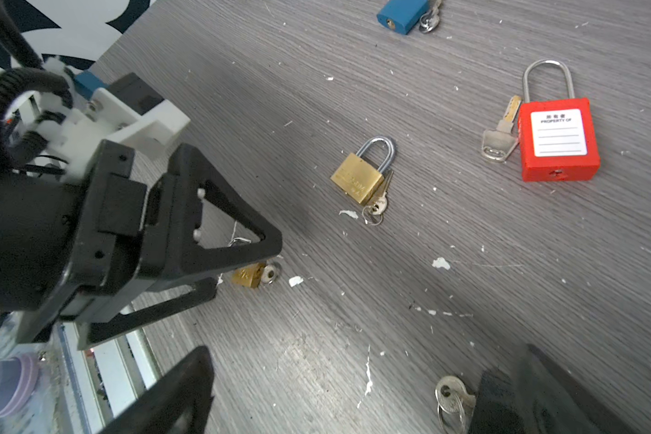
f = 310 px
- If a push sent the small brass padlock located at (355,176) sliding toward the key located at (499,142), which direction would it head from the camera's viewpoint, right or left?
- right
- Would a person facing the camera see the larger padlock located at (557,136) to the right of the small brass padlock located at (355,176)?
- no
